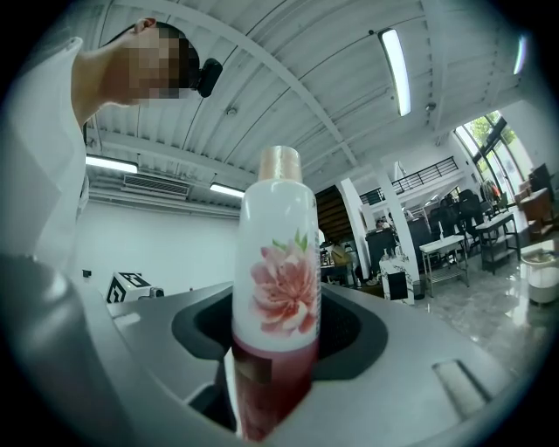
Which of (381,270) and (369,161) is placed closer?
(381,270)

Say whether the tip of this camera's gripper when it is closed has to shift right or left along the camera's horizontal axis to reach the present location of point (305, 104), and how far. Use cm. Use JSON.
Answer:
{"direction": "right", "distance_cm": 32.9}

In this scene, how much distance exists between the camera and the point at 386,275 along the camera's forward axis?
1.625m

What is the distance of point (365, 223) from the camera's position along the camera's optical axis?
3751 mm

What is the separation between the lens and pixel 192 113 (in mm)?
1170

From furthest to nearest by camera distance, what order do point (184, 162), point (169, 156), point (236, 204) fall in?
point (236, 204), point (184, 162), point (169, 156)

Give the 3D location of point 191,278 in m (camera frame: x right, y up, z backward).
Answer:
(-2.004, -1.347, -2.497)

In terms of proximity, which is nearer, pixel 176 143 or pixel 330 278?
pixel 176 143

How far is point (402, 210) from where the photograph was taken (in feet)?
6.166

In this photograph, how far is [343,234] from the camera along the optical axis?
14.420 ft

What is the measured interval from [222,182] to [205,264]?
1.982m

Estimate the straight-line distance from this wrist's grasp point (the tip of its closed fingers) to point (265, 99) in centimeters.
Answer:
187.8

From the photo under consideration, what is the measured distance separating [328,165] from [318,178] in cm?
43.3

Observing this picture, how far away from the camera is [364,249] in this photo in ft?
8.866

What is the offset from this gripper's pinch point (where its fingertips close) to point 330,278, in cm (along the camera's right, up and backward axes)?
(108.7, -120.5, -247.6)

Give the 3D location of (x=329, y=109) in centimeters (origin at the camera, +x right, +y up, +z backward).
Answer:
(68.5, 152.6, -144.1)

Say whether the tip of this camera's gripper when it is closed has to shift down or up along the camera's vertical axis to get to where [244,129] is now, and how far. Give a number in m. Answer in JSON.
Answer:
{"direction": "up", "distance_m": 1.322}

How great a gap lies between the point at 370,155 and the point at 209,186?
3.510 meters

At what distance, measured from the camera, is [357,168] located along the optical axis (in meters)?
2.505

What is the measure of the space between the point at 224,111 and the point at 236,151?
0.729 m

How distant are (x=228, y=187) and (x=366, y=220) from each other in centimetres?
379.9

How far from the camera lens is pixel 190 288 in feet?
7.165

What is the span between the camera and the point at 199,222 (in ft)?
10.070

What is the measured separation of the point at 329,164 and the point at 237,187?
2.182 m

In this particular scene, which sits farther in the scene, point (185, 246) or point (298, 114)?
point (185, 246)

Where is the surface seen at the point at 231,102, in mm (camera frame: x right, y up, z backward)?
(-569, 1378, -1188)

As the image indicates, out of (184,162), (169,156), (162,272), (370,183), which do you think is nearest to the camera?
(169,156)
